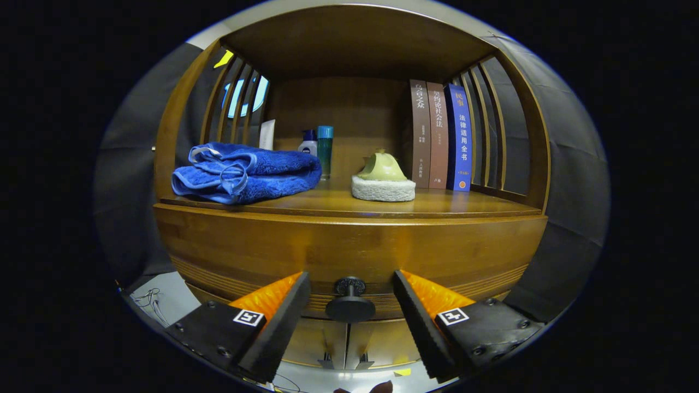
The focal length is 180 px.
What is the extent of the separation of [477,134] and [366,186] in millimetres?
313

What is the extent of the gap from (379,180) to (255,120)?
41.5 cm

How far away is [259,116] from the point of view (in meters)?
0.39

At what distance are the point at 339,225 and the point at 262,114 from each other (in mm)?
486

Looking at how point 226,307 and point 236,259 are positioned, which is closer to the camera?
point 226,307

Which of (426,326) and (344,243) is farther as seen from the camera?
(344,243)

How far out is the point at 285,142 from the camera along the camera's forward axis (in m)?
0.45

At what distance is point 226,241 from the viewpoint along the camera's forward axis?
0.417ft

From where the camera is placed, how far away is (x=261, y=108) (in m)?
0.39

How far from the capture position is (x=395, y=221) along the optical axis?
129 mm

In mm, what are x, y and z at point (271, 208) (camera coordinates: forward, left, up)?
(138, 68, -5)

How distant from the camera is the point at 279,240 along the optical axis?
0.13m

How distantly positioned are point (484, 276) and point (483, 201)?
4.49 inches

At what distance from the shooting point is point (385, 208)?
151mm

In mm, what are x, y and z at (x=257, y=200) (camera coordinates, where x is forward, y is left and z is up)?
(156, 92, 3)

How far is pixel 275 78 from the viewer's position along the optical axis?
380 mm

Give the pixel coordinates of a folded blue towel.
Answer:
(246, 170)

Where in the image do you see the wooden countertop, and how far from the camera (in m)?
(464, 206), 0.165 m

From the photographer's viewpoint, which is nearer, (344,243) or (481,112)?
(344,243)
